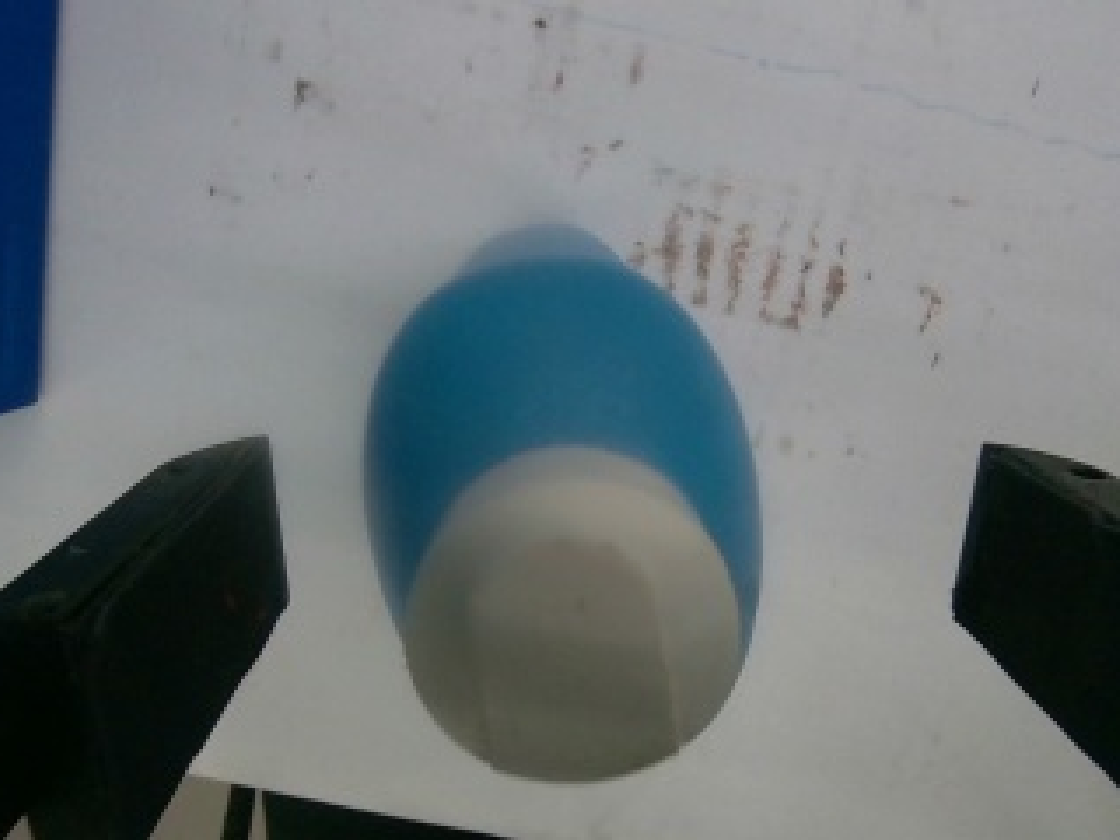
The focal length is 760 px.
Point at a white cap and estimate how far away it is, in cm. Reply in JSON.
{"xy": [572, 628], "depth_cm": 6.3}
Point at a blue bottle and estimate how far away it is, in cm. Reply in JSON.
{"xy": [565, 484], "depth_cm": 7.2}
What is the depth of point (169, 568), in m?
0.072
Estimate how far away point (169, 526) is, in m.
0.074
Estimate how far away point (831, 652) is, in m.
0.286
